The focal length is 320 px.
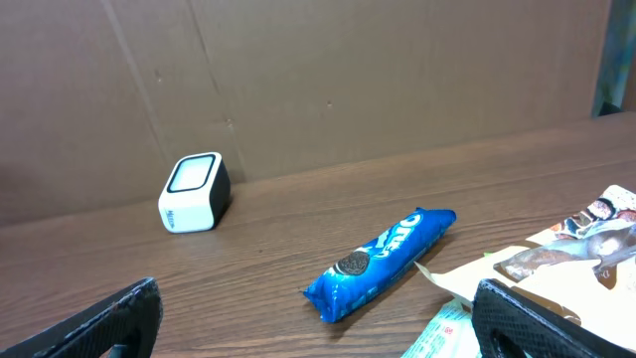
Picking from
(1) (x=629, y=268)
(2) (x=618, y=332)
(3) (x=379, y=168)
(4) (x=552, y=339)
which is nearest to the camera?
(4) (x=552, y=339)

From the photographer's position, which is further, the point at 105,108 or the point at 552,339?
the point at 105,108

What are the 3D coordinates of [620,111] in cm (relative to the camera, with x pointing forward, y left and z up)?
(58.7, -56.2, 12.0)

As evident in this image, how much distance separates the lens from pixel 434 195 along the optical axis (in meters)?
0.468

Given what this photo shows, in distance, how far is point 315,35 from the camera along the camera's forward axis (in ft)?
1.790

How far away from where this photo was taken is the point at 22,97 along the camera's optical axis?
1.987 feet

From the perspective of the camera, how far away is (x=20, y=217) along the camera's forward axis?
718 mm

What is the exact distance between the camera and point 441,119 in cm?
59.9

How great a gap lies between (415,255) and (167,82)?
517 mm

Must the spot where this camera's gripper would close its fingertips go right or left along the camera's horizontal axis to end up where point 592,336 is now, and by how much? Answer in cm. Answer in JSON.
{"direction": "right", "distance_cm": 5.3}

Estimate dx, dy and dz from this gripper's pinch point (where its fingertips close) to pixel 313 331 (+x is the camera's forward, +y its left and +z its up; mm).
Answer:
(207, 1, -110)

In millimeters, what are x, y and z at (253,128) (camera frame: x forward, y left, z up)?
(616, 116, 93)

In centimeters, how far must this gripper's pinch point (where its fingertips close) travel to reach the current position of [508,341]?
5.1

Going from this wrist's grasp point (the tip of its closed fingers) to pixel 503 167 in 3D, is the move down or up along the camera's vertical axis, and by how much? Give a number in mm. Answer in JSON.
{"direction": "up", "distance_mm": 50}

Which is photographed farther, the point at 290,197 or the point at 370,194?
the point at 290,197

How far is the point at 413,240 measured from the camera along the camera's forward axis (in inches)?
13.35

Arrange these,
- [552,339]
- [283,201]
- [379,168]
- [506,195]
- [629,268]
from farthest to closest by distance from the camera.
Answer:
[379,168]
[283,201]
[506,195]
[629,268]
[552,339]

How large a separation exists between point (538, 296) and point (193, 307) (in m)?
0.334

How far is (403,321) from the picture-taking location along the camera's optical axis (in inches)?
11.49

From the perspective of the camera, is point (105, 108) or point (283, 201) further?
point (105, 108)

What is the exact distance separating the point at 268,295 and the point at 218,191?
0.235 m

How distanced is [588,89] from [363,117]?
40.4 centimetres

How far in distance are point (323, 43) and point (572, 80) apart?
1.464ft

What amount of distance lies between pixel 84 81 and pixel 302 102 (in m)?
0.404

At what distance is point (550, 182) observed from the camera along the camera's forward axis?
436 mm

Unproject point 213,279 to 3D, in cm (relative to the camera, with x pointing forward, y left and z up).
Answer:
(40.0, 12.7, -12.8)

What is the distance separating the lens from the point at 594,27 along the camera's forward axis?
53.1cm
